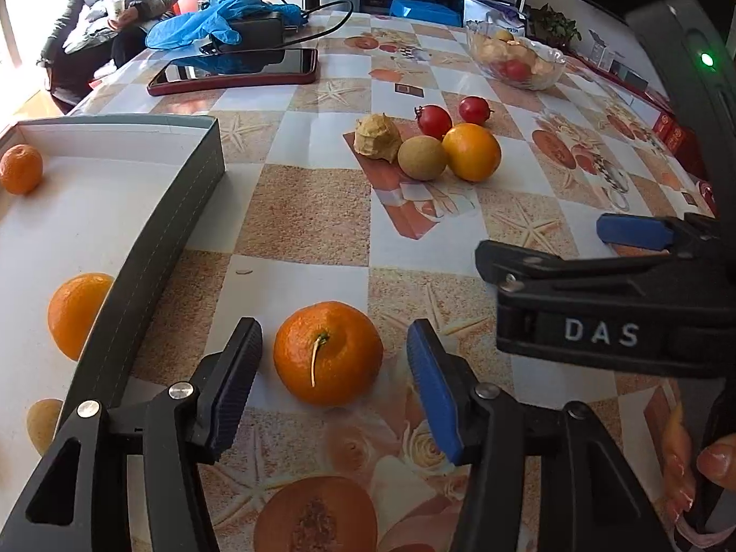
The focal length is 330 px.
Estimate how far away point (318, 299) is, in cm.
13.4
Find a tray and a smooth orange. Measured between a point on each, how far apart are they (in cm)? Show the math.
Tray: pixel (125, 189), depth ≈ 16.8 cm
Smooth orange: pixel (348, 356), depth ≈ 9.6 cm
Difference across the image ≈ 14.6 cm
Depth difference = 16.8 - 9.6 = 7.2 cm
Total distance = √(difference across the image² + depth difference²) = √(14.6² + 7.2²) = 16.3 cm
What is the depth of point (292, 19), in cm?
33.7
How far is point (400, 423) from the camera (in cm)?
10.4
